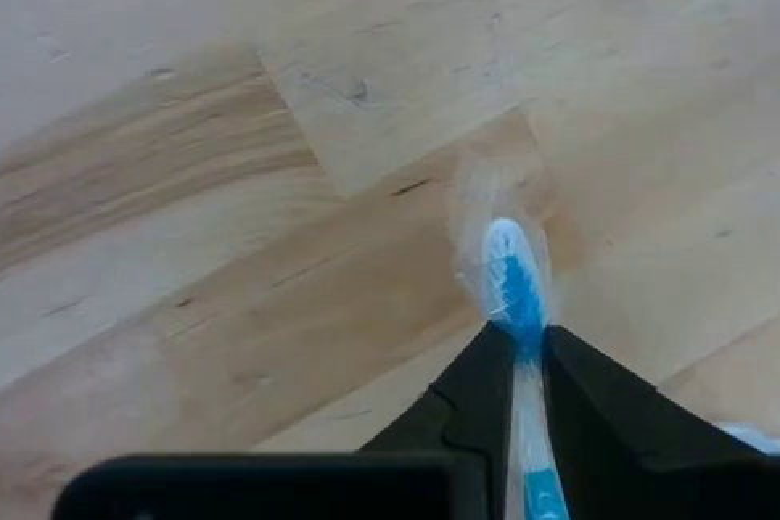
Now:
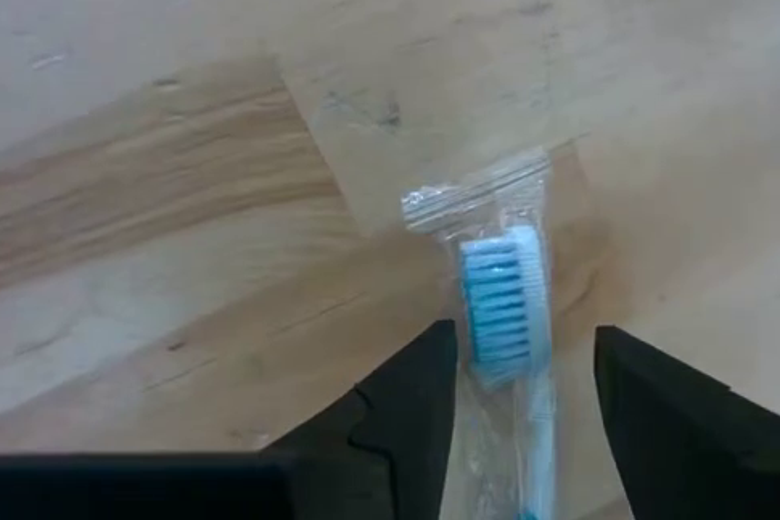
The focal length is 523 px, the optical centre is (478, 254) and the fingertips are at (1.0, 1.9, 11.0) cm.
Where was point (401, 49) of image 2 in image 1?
[364, 33]
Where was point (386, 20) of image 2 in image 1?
[350, 8]
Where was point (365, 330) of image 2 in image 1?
[350, 282]
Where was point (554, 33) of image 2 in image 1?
[497, 13]
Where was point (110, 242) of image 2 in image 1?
[121, 212]
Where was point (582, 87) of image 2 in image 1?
[526, 59]
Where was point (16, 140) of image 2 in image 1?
[38, 127]
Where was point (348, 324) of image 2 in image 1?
[334, 277]
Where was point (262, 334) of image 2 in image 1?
[260, 288]
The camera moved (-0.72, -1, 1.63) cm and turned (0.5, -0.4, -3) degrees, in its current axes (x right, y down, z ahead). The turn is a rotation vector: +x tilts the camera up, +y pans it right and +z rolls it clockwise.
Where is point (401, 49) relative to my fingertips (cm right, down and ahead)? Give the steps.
In image 1: (364, 33)
Lens distortion: small
Without the rotation = (364, 33) rotated by (-0.5, 0.4, 3) degrees = (380, 33)
Parallax in x = 380 - 401 = -21 px
Pixels from centre = 380 - 478 = -98 px
Depth = (focal length · move right - pixels from centre · move ahead) / parallax = (523 · (-0.72) - (-98) · 1.63) / (-21) = (-376.56 - (-159.74)) / (-21) = -216.82 / (-21) = 10.3 cm
Right of the camera = (x - centre x) · depth / focal length = (401 - 478) · 10.3 / 523 = -1.5 cm
Down from the camera = (y - centre y) · depth / focal length = (49 - 254) · 10.3 / 523 = -4.0 cm
Offset = (right, down, depth) - fingertips = (-1.5, -4.0, 10.3) - (1.0, 1.9, 11.0) = (-2.5, -5.9, -0.7) cm
Between the fingers? no
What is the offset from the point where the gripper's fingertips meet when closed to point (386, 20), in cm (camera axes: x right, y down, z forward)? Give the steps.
In image 1: (350, 8)
Lens distortion: small
Without the rotation = (350, 8) rotated by (-0.5, 0.4, 3) degrees = (367, 8)
Parallax in x = 367 - 386 = -19 px
Pixels from centre = 367 - 478 = -111 px
Depth = (focal length · move right - pixels from centre · move ahead) / parallax = (523 · (-0.72) - (-111) · 1.63) / (-19) = (-376.56 - (-180.93)) / (-19) = -195.63 / (-19) = 10.3 cm
Right of the camera = (x - centre x) · depth / focal length = (386 - 478) · 10.3 / 523 = -1.8 cm
Down from the camera = (y - centre y) · depth / focal length = (20 - 254) · 10.3 / 523 = -4.6 cm
Offset = (right, down, depth) - fingertips = (-1.8, -4.6, 10.3) - (1.0, 1.9, 11.0) = (-2.8, -6.5, -0.7) cm
Between the fingers? no
